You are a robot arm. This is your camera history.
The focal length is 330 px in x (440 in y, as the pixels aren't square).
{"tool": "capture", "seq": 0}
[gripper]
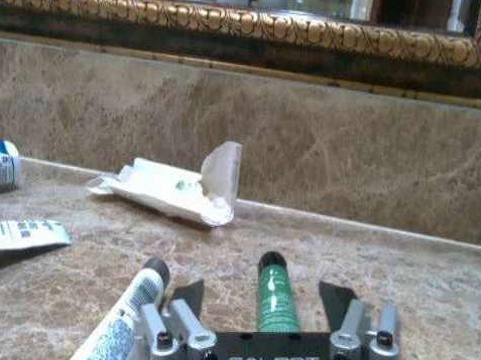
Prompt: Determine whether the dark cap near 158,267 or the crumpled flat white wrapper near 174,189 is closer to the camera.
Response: dark cap

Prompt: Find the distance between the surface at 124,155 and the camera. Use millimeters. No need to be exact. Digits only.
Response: 451

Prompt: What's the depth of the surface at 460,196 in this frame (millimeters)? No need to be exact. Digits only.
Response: 387

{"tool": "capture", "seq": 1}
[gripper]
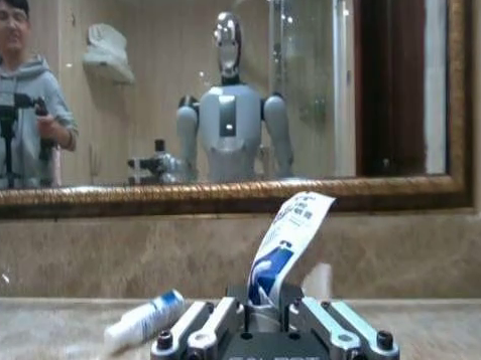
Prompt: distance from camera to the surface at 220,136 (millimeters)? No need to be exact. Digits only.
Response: 1021

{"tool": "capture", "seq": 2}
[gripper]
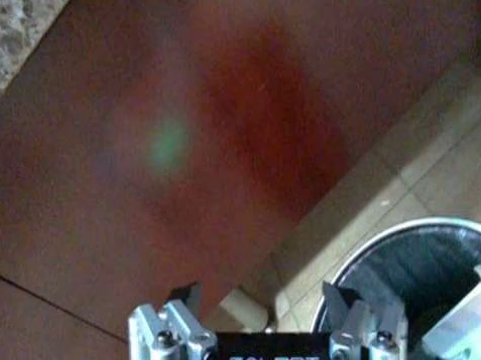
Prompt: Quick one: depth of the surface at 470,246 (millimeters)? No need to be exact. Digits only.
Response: 306

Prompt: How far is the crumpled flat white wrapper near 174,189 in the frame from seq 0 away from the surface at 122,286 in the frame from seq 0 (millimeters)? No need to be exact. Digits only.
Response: 127

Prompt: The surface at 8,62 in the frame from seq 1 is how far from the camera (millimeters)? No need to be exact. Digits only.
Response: 1168

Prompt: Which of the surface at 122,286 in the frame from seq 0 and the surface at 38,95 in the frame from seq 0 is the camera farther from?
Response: surface at 38,95 in the frame from seq 0

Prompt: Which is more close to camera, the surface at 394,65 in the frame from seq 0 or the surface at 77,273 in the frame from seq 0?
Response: surface at 77,273 in the frame from seq 0

